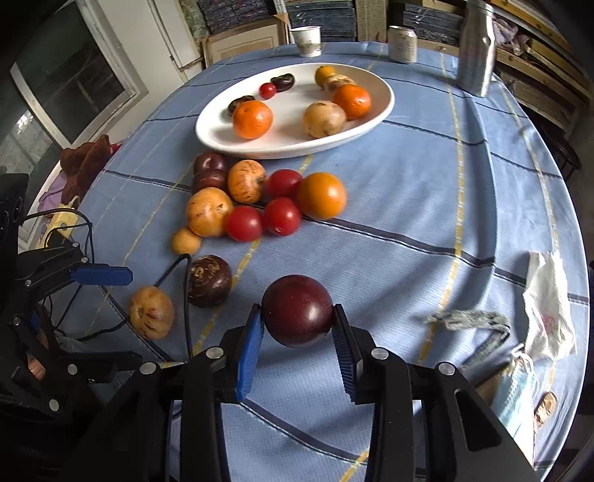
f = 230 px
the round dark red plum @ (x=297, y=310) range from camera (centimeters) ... 10.4
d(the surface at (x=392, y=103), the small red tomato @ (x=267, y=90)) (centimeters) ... 18.7
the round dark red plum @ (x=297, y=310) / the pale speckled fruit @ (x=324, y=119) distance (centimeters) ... 18.4
